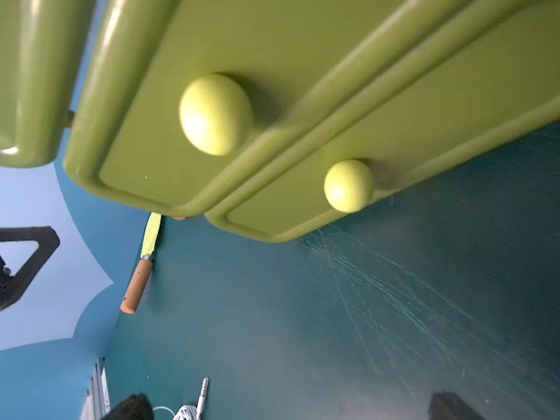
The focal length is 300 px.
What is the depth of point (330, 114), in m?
0.114
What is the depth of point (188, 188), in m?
0.156
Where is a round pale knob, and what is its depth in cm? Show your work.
Location: (214, 101)
Opposite edges: (182, 96), (247, 131)
Apparent size = √((247 − 182)² + (131 − 96)²) = 74 px
True size ≈ 2.3 cm
Distance = focal length × true size ÷ apparent size = 300 × 2.3 ÷ 74 = 9.3 cm
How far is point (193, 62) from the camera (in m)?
0.098
